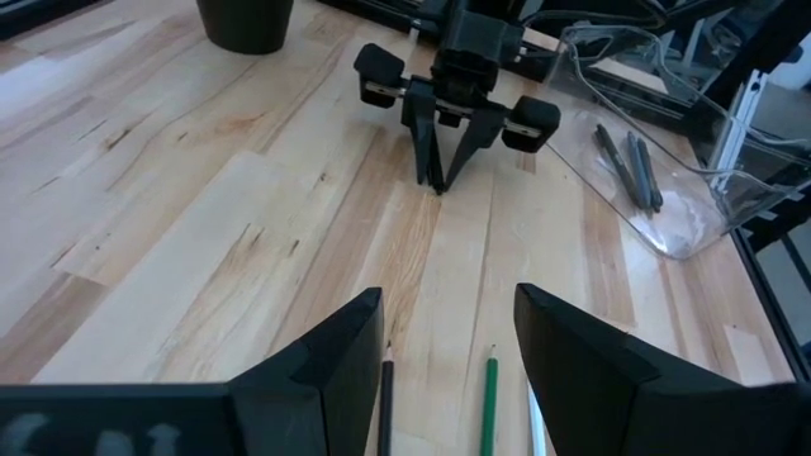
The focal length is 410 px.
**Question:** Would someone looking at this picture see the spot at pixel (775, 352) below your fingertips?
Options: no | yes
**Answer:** yes

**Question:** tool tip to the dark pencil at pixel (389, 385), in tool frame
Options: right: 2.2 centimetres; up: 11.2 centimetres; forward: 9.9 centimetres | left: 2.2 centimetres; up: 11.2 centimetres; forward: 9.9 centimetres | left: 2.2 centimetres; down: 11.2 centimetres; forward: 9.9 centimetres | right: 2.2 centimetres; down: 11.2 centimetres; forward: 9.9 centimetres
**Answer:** left: 2.2 centimetres; down: 11.2 centimetres; forward: 9.9 centimetres

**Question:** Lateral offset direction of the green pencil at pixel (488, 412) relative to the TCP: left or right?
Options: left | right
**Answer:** right

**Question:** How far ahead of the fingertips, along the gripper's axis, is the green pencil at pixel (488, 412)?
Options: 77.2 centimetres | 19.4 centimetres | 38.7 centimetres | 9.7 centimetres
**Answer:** 9.7 centimetres

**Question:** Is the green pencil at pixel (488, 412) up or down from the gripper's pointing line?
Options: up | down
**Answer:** down

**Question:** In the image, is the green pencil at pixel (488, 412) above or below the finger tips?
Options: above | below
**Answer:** below

